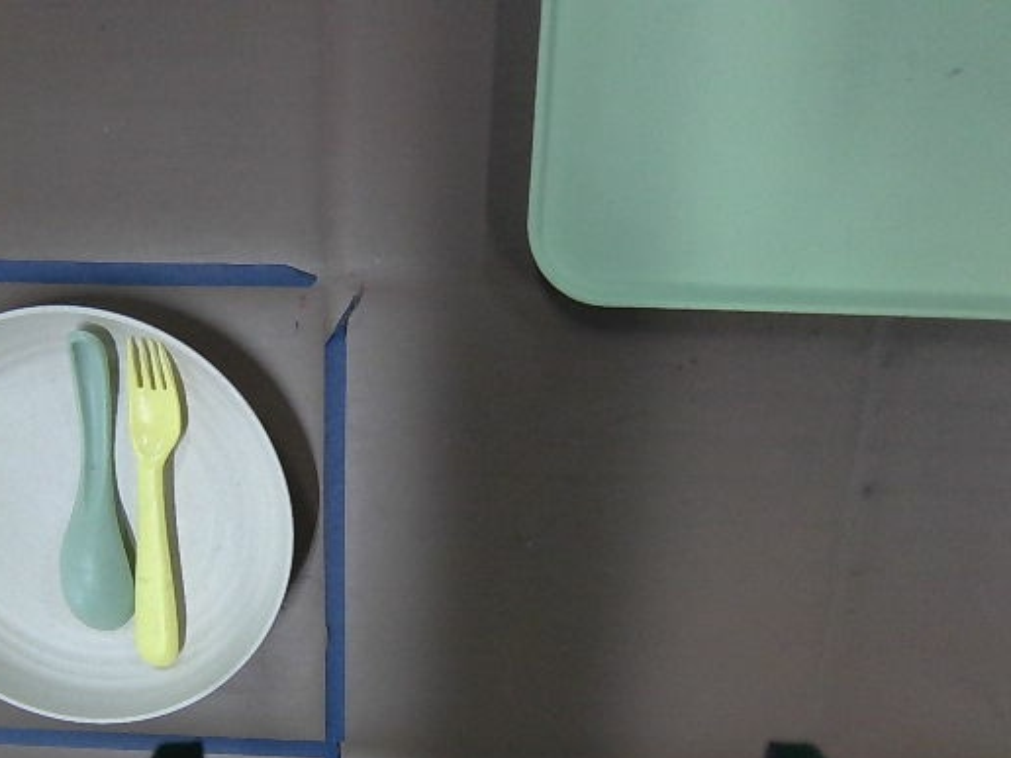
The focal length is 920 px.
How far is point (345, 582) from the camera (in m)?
0.46
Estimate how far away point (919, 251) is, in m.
0.39
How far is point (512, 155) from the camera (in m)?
0.39
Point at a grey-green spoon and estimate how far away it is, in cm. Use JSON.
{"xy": [98, 588], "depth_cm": 44.9}
